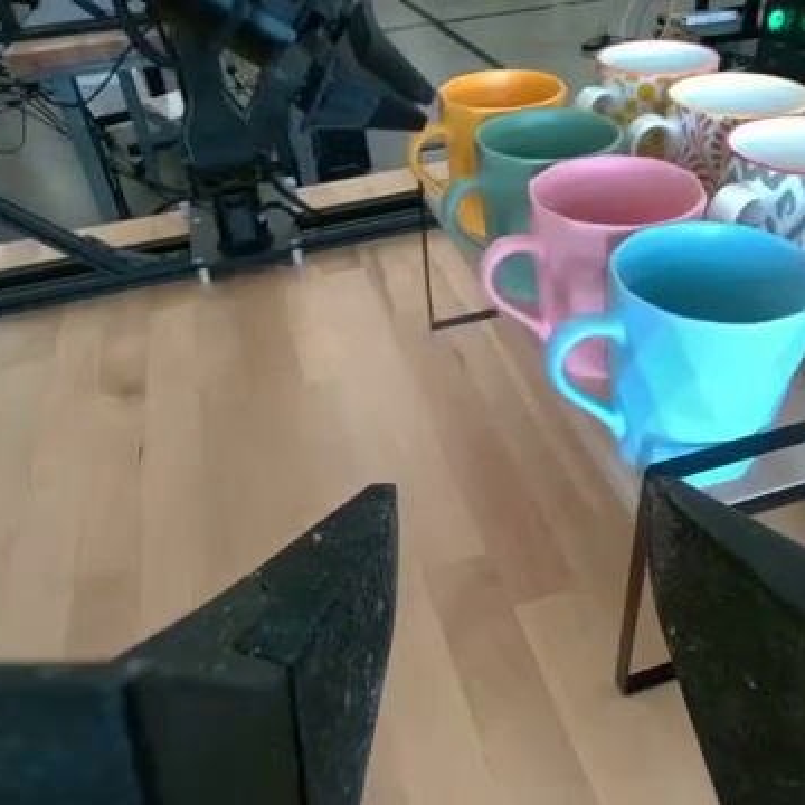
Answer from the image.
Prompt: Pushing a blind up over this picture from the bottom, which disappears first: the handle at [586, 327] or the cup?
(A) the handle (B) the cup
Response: A

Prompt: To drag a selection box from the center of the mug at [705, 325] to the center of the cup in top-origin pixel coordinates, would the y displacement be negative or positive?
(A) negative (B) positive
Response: A

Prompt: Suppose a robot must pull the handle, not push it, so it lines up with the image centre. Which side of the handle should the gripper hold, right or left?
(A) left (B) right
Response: A

